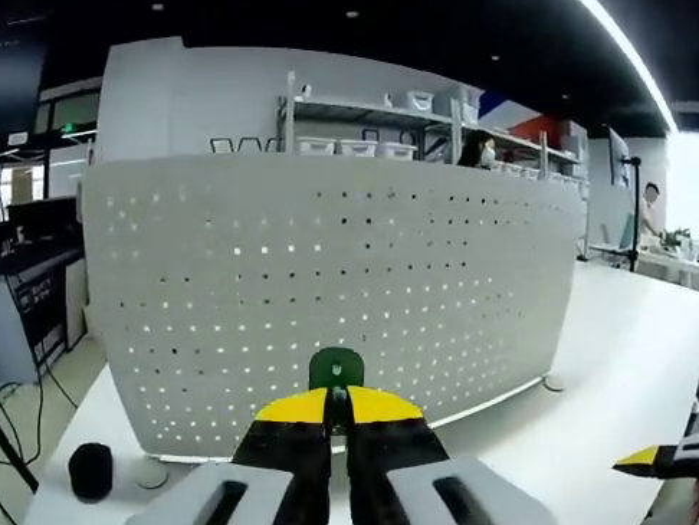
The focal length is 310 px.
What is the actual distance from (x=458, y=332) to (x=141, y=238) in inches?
15.12

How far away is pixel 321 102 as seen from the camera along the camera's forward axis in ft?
6.936

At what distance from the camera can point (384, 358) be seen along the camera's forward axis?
34.9 cm

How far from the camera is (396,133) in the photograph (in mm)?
2973

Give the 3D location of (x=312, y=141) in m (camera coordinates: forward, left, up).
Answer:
(2.113, 0.266, 0.889)

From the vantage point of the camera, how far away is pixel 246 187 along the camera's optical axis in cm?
26.1

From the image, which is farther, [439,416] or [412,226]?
[439,416]

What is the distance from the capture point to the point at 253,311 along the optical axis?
28.8 centimetres

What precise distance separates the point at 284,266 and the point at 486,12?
2.941 m

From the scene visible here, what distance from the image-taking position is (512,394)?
0.461 meters

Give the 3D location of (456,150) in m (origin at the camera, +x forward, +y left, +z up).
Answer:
(2.495, -0.977, 0.996)

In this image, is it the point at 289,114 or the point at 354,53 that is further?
the point at 354,53

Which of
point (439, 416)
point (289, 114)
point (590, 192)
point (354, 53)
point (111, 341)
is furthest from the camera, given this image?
point (590, 192)

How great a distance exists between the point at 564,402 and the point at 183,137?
293.7cm

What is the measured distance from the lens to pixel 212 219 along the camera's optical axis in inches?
10.14

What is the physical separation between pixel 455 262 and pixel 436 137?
3.137 metres

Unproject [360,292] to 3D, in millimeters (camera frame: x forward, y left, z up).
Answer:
(319, -11, -32)

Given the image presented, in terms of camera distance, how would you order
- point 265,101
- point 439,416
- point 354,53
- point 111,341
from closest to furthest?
point 111,341, point 439,416, point 265,101, point 354,53

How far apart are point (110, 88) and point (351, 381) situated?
3.212 metres

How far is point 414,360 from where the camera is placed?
1.194 ft

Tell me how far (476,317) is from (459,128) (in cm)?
250.7

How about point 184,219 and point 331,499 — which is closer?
point 184,219

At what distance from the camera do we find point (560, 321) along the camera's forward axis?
0.468m
